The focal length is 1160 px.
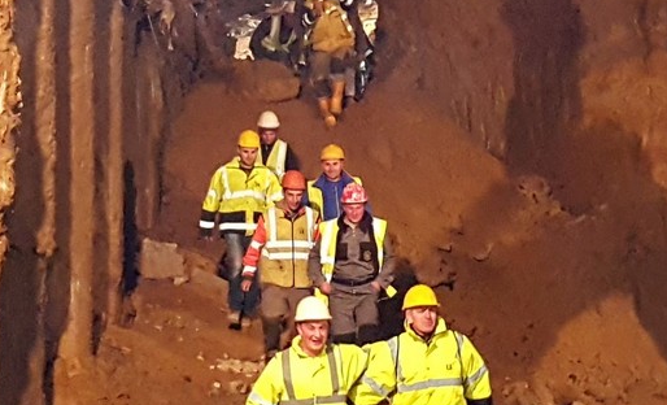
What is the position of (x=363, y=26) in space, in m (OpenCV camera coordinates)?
(0.42, -2.27, 15.28)

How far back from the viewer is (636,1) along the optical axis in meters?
12.2

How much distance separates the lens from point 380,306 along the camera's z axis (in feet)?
39.3

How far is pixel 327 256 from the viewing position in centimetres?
1004

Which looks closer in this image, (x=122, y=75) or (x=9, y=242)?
(x=9, y=242)

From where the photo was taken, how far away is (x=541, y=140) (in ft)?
43.6

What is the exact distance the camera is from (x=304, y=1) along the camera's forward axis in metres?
15.2

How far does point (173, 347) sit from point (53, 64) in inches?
126

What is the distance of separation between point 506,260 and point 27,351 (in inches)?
224

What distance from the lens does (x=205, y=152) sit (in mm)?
14274

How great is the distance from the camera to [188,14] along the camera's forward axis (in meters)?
14.9

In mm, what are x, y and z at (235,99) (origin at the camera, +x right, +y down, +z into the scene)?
(-1181, -1268, 14813)

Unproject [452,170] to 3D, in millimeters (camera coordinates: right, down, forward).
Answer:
(1409, -379, 13759)

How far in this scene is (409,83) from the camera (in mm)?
15104

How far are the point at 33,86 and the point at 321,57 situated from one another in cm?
690

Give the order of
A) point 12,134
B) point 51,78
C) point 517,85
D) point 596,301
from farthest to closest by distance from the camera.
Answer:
point 517,85
point 596,301
point 51,78
point 12,134

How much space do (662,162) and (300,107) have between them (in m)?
5.01

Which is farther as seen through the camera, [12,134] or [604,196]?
[604,196]

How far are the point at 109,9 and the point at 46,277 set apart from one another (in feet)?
10.9

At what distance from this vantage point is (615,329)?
11.1 metres

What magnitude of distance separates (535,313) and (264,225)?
2967 millimetres

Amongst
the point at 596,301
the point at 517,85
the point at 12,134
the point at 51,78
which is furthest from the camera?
the point at 517,85
